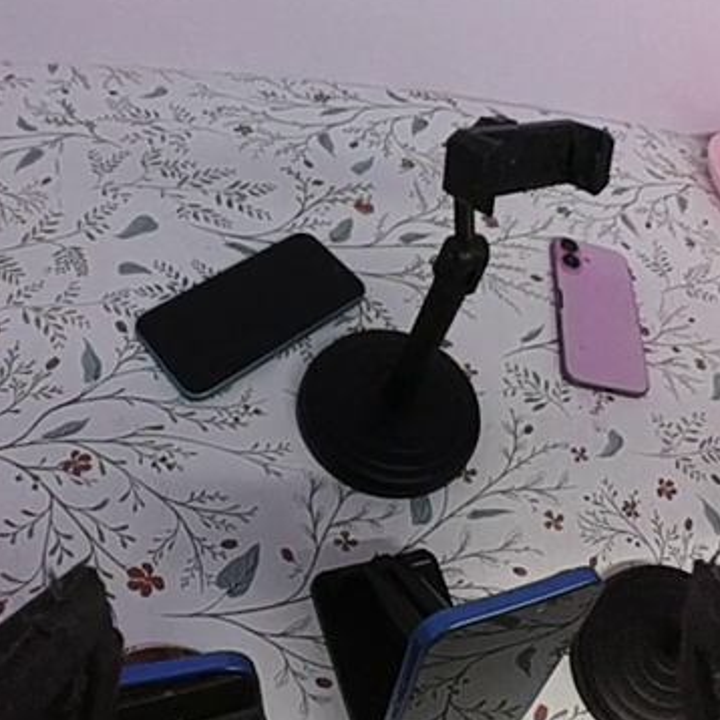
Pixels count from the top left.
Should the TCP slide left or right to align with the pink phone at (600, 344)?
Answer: right
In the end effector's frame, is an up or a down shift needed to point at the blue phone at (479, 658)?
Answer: down
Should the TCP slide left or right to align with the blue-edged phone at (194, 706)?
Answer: left
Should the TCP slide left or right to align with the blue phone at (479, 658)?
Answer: right
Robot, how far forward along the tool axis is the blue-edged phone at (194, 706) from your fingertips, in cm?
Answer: 3.6
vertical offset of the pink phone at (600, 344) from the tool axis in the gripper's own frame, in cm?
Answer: 17.6 down
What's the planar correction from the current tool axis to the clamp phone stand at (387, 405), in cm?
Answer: 0.6 left, 15.7 down
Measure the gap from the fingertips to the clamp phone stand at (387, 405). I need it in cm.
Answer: 30.5
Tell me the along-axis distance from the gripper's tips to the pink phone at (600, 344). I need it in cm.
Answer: 35.5
